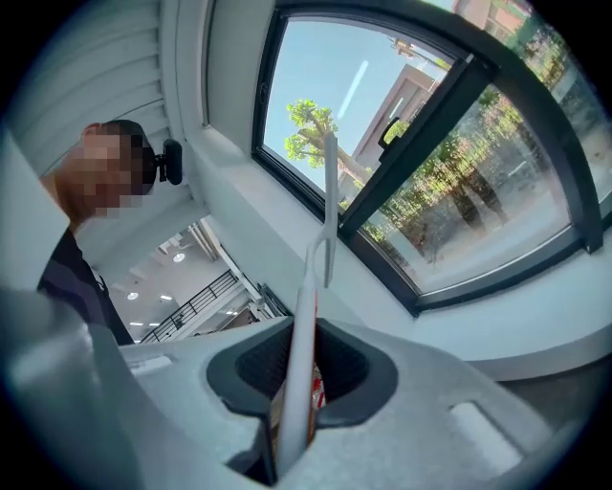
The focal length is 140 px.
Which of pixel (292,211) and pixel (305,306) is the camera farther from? pixel (292,211)
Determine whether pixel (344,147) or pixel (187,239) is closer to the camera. pixel (344,147)
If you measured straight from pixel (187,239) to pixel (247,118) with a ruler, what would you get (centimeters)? 590.1 centimeters
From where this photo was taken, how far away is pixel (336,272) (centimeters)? 63.8 centimeters
